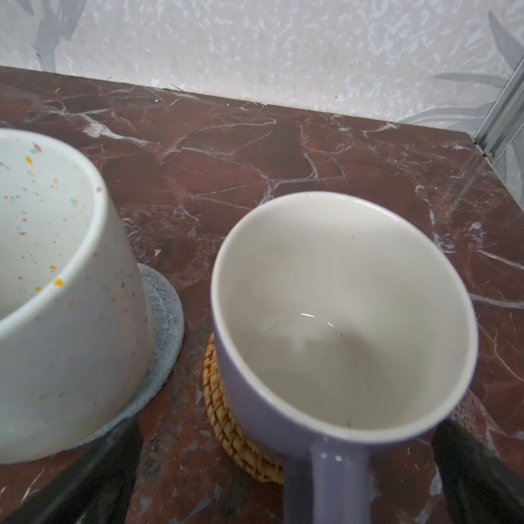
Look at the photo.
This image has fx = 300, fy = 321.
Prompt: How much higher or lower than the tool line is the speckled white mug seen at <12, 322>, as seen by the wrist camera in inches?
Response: Up: 1.8 in.

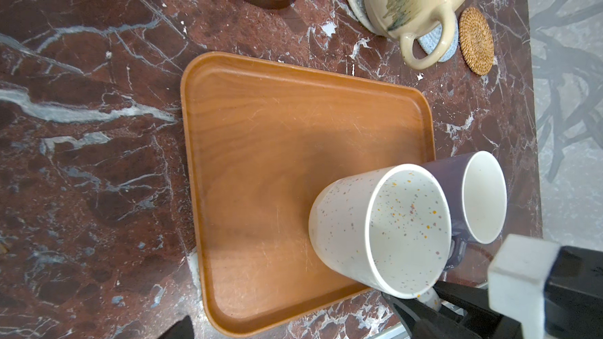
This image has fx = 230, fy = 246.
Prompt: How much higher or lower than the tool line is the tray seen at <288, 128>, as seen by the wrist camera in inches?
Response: Up: 1.9 in.

